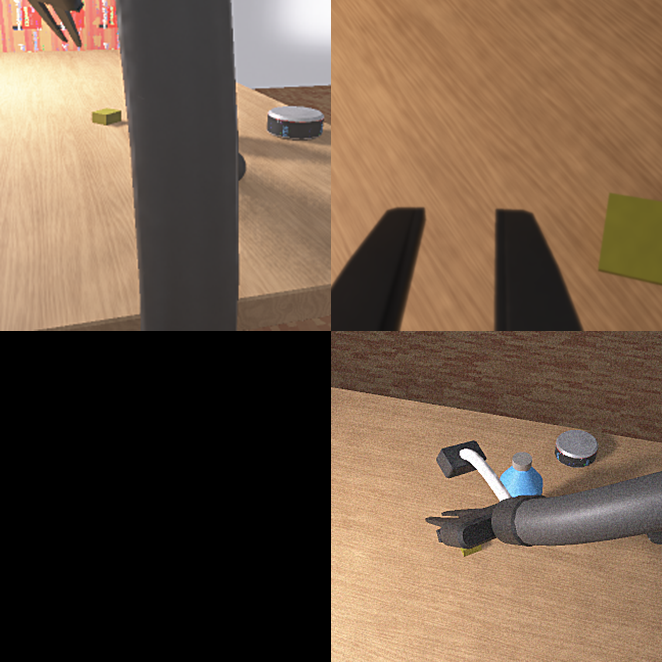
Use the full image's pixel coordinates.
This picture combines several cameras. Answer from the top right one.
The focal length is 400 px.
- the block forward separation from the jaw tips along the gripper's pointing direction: 6.4 cm
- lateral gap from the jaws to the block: 7.9 cm to the right
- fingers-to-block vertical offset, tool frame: 6.9 cm down
